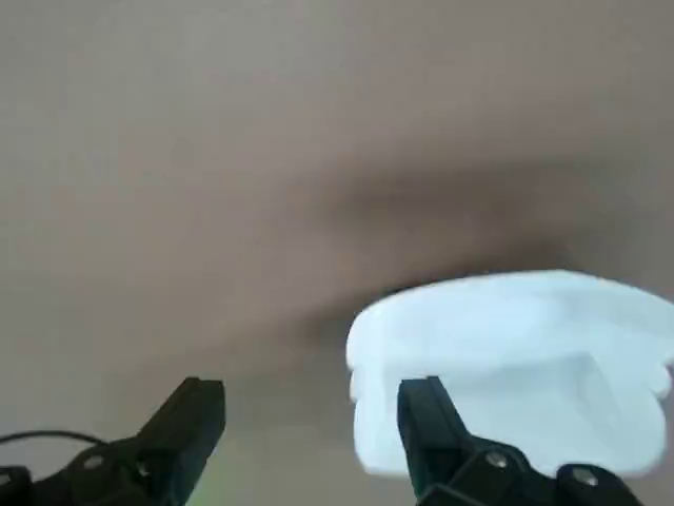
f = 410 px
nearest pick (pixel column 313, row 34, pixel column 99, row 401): Pixel column 313, row 34.
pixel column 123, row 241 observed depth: 0.222 meters.
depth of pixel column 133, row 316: 0.242 meters.
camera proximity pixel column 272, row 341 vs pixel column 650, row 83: Pixel column 650, row 83.
